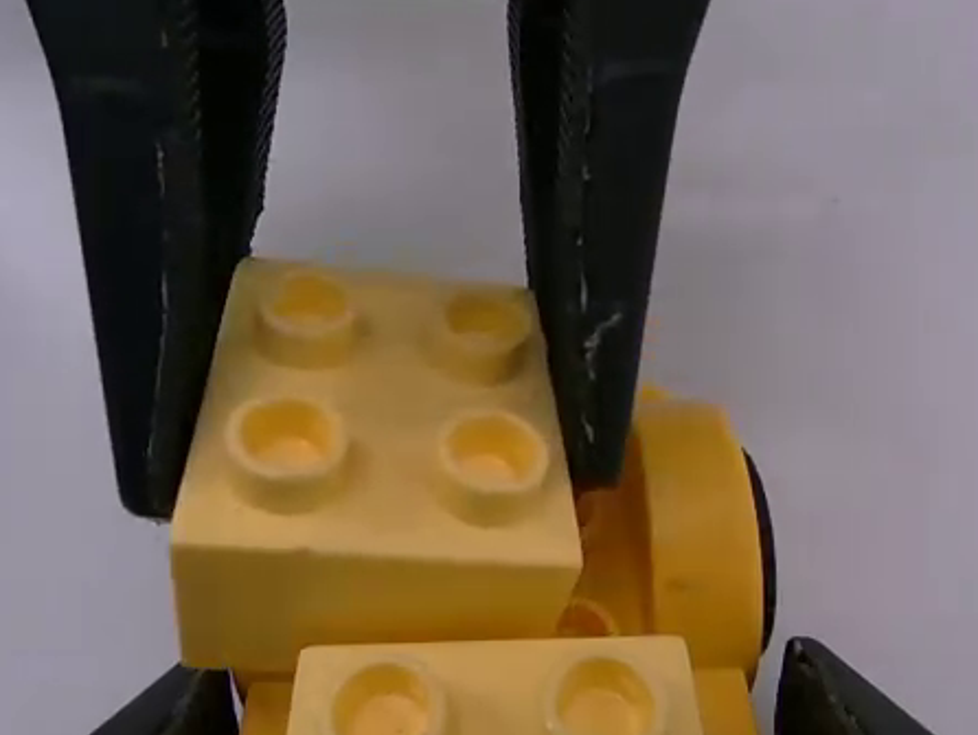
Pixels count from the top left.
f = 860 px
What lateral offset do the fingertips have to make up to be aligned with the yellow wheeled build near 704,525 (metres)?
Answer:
right by 0.020m
